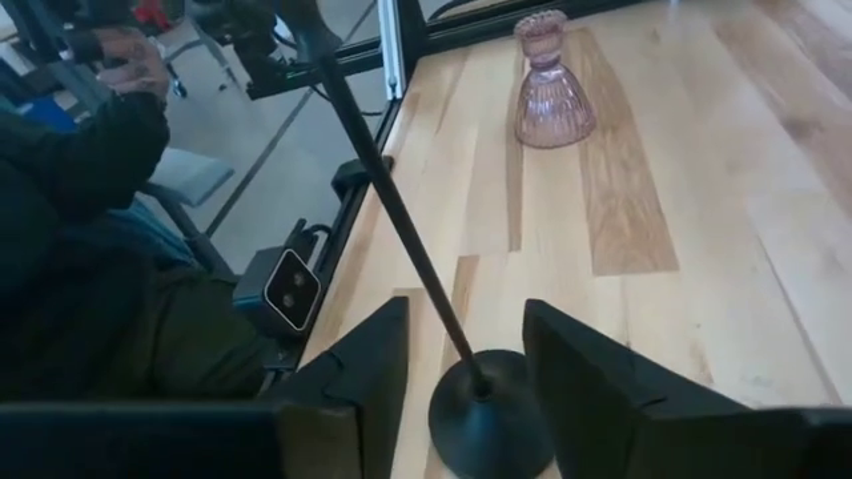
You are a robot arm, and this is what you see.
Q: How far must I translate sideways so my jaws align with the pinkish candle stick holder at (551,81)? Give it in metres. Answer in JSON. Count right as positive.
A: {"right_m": 0.086}
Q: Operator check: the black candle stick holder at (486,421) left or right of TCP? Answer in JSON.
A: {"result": "right"}
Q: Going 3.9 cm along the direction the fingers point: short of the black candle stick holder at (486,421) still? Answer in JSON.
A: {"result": true}
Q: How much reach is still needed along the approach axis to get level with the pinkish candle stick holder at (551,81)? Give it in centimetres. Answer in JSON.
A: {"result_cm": 26.8}
